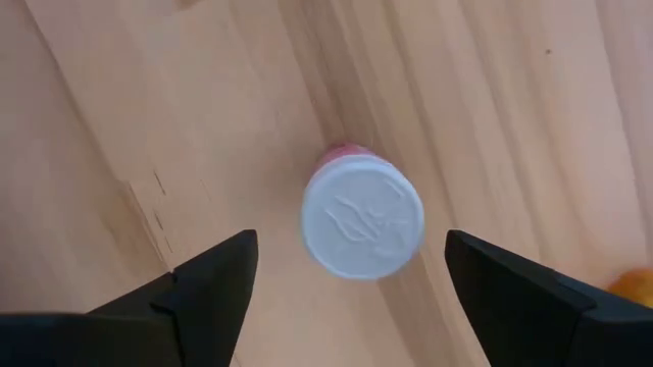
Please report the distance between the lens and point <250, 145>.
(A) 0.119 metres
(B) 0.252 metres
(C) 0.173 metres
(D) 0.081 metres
C
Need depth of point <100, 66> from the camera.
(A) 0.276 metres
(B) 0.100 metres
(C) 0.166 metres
C
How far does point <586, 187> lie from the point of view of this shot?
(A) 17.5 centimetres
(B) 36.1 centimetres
A
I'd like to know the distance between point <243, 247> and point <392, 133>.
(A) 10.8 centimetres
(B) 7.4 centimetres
A
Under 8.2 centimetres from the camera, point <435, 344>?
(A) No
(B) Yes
A
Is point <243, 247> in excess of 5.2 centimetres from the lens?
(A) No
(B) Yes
B
